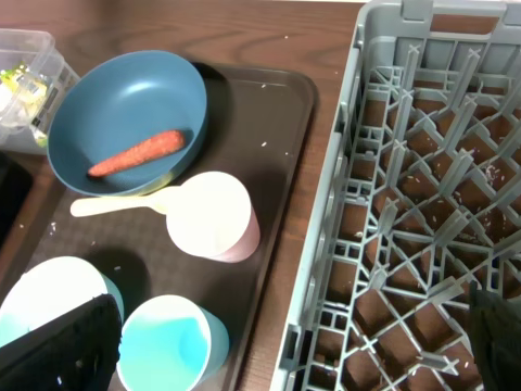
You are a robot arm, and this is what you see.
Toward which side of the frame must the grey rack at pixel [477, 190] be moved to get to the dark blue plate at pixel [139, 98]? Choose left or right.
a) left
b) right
a
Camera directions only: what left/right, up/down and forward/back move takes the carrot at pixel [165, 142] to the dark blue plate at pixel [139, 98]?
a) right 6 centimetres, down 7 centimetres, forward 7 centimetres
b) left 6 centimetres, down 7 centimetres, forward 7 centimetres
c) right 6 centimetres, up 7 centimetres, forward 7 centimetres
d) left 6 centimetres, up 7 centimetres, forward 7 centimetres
d
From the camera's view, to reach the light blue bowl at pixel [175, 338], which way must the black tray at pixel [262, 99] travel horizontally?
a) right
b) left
b
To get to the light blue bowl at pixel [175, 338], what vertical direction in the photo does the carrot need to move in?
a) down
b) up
a
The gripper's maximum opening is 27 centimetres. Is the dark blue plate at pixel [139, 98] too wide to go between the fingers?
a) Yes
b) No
b
